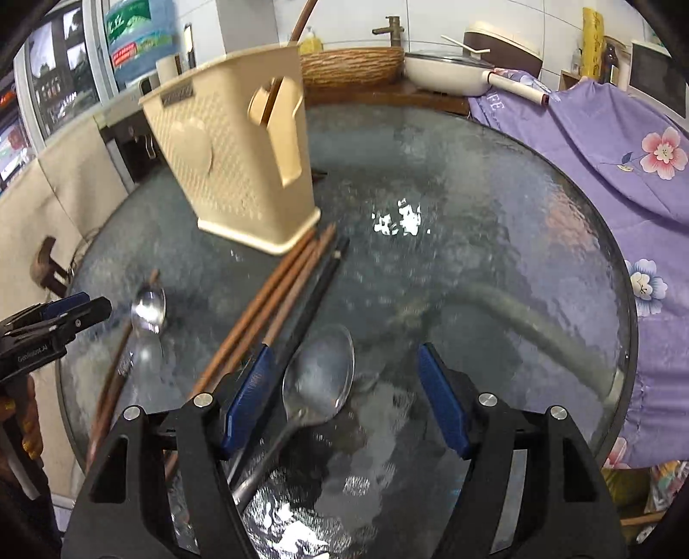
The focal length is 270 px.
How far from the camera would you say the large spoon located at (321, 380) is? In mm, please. The camera is 144 mm from the large spoon located at (321, 380).
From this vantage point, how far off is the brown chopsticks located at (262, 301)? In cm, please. Maybe 17.7 cm.
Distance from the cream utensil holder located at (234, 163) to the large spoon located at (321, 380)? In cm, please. 14.7 cm
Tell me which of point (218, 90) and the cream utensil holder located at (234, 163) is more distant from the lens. The cream utensil holder located at (234, 163), by depth.
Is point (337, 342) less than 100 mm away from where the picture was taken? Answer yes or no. no
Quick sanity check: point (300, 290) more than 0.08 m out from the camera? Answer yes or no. yes
